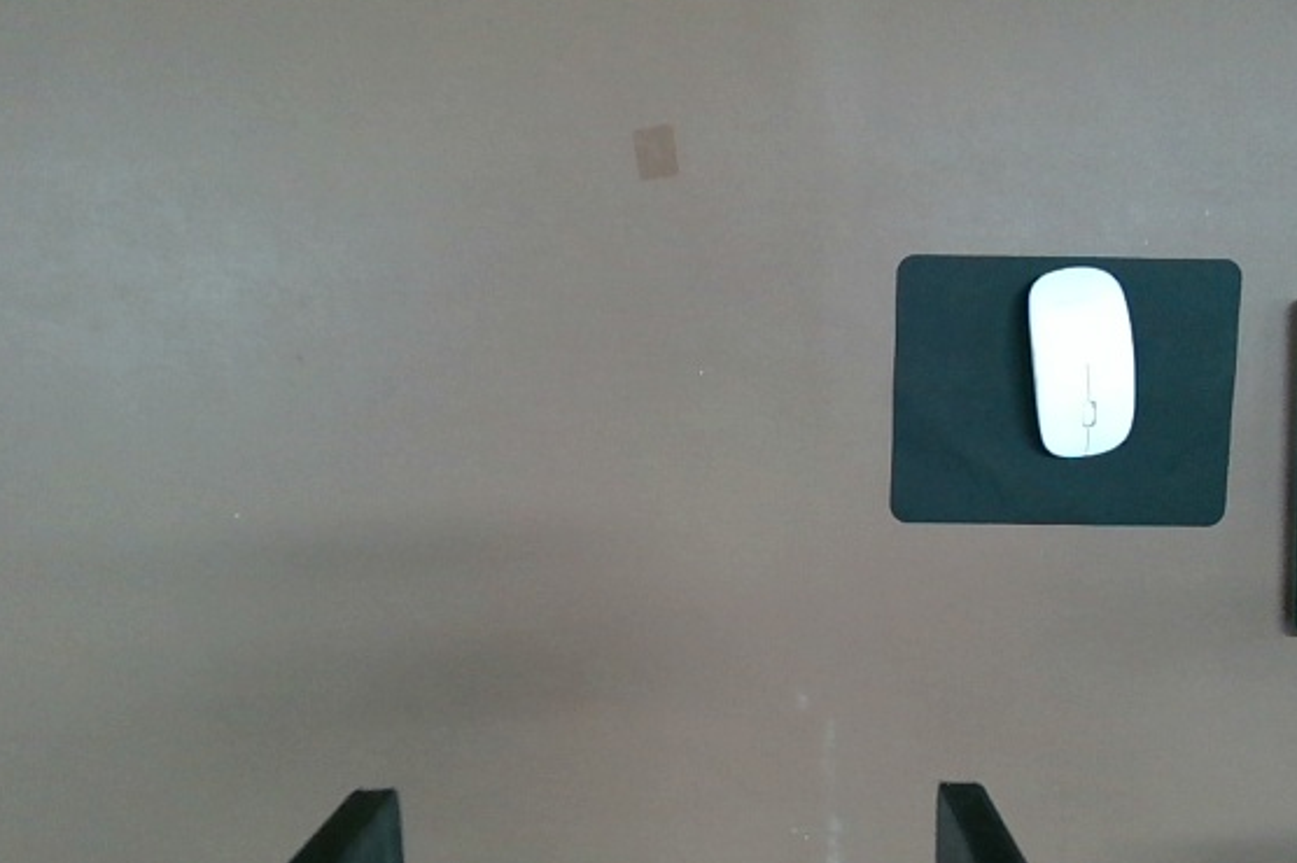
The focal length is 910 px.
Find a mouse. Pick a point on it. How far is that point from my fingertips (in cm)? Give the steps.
Where the fingertips would meet: pixel (673, 802), depth ≈ 16.4 cm
Mouse: pixel (1078, 304), depth ≈ 53.1 cm
Ahead = object depth - fingertip depth = 53.1 - 16.4 = 36.7 cm
Right of the fingertips ≈ 21.6 cm
Down from the fingertips ≈ -15.4 cm
Straight-line distance = √(ahead² + right² + down²) = √(36.7² + 21.6² + (-15.4)²) = 45.3 cm
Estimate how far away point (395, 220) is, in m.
0.546
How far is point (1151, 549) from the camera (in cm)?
56.3
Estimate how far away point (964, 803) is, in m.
0.139
